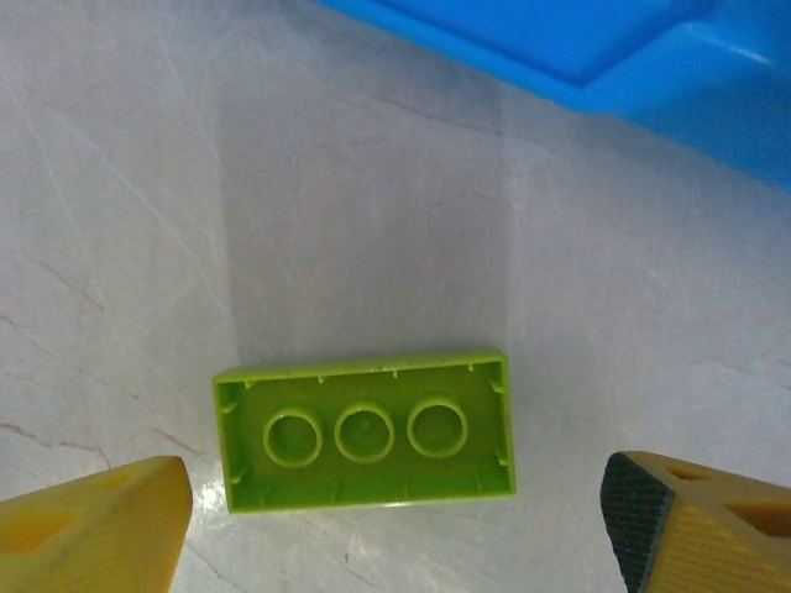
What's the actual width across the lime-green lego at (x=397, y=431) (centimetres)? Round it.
3 centimetres, roughly.

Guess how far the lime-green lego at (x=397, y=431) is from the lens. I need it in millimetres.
Roughly 108 millimetres.

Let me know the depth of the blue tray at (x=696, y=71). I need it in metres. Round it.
Roughly 0.06 metres.

